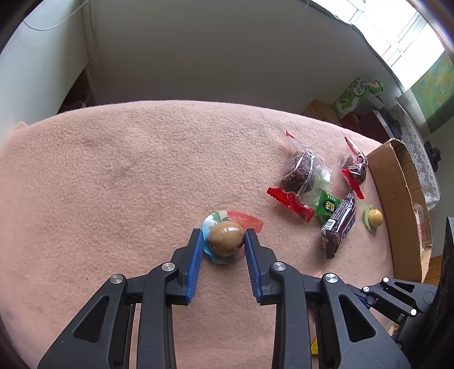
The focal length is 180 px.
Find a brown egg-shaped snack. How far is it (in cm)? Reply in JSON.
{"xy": [226, 237], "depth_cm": 11.5}
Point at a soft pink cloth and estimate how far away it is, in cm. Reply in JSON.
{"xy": [103, 190], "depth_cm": 12.0}
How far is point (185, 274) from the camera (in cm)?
7.3
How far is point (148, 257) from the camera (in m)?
0.114
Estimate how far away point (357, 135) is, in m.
0.254
